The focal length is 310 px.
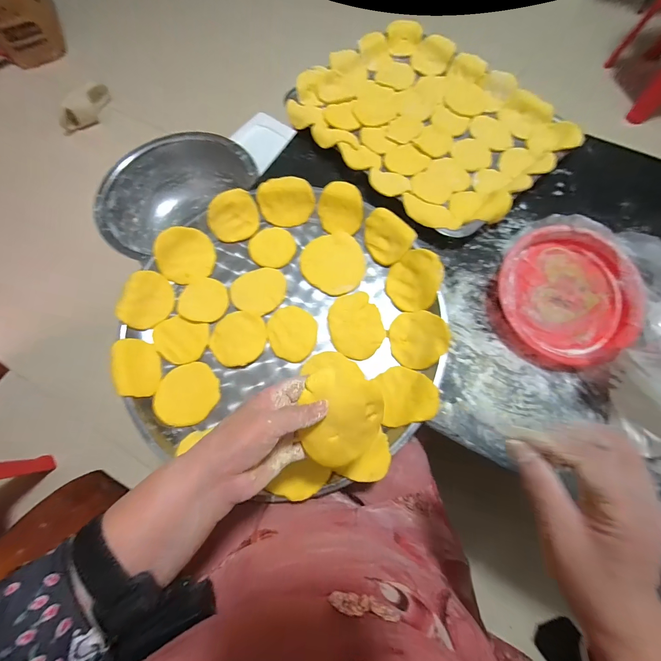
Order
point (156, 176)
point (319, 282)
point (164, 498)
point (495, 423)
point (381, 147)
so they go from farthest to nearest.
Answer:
point (156, 176), point (381, 147), point (319, 282), point (495, 423), point (164, 498)

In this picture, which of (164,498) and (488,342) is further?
(488,342)

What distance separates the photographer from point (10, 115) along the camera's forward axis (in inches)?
54.38

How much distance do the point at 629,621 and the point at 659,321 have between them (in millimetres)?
304

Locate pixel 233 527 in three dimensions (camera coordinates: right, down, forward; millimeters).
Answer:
(-113, 229, 361)

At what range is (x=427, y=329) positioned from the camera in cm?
41.9

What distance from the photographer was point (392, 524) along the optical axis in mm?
348

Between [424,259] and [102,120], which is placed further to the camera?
[102,120]

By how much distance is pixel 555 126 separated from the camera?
21.67 inches

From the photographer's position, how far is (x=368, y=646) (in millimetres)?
185

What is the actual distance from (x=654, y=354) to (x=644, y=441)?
0.121 metres

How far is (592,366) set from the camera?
423mm

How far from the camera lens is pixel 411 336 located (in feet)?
1.423

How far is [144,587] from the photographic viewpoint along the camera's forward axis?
20.7 cm

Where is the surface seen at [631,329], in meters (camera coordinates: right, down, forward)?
(0.412, -0.002, 0.425)

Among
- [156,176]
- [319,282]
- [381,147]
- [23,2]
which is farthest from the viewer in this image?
[23,2]

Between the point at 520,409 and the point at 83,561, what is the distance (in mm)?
465

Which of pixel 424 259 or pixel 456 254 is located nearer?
pixel 424 259

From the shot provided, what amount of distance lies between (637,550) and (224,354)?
422 millimetres

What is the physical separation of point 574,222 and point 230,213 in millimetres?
506

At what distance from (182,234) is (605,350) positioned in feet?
2.060

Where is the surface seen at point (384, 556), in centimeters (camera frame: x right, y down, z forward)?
(5.0, 20.6, 28.3)

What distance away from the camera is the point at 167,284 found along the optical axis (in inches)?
18.64
